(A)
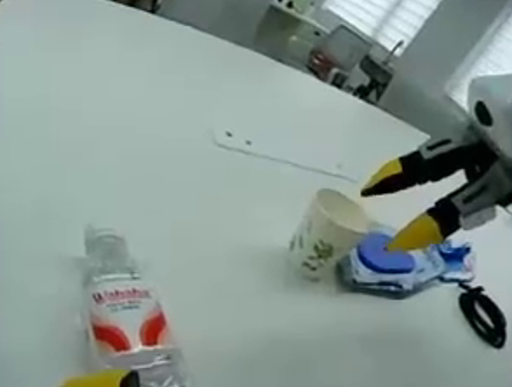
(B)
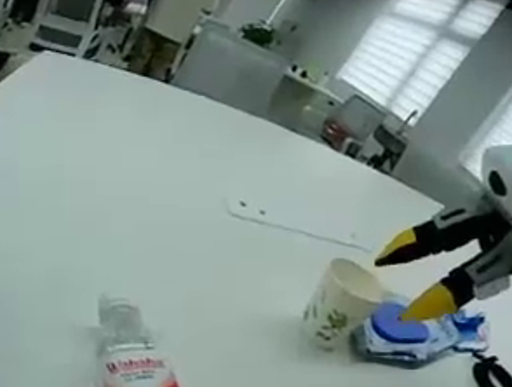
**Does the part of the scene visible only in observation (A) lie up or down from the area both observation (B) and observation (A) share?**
down

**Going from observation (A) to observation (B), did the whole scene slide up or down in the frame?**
down

